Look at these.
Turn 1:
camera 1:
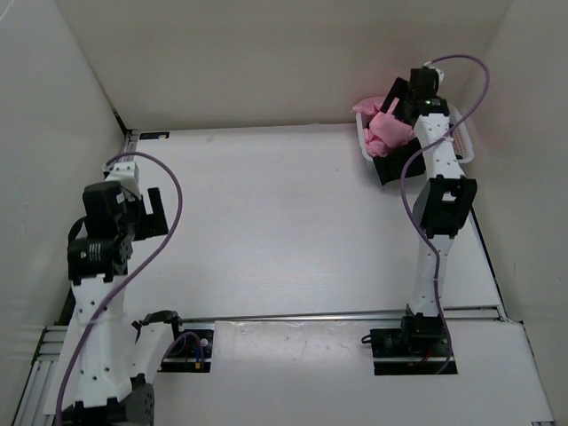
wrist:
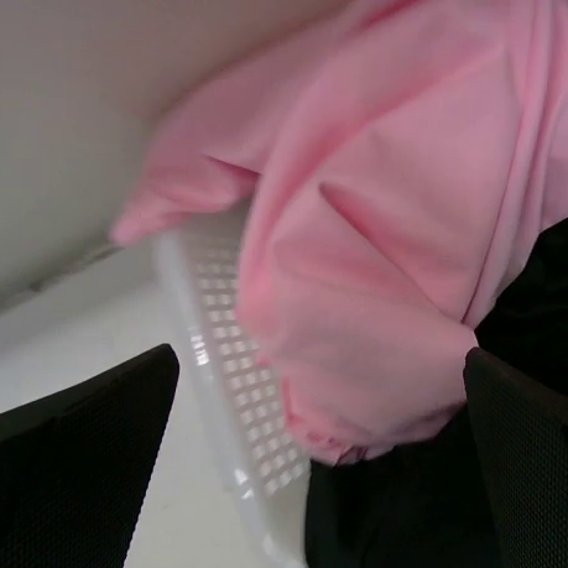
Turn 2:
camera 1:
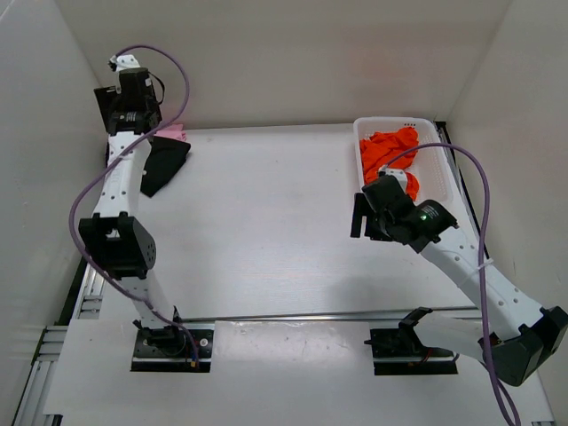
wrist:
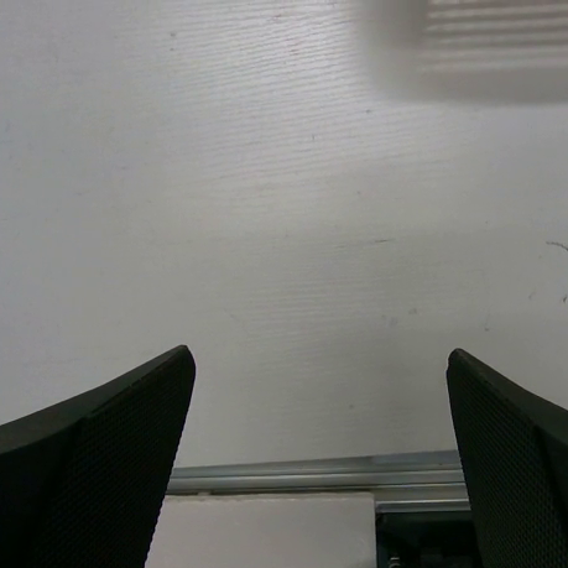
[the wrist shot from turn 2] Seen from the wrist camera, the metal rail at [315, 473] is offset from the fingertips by 1.2 cm to the left.
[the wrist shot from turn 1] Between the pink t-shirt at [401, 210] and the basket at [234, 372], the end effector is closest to the pink t-shirt.
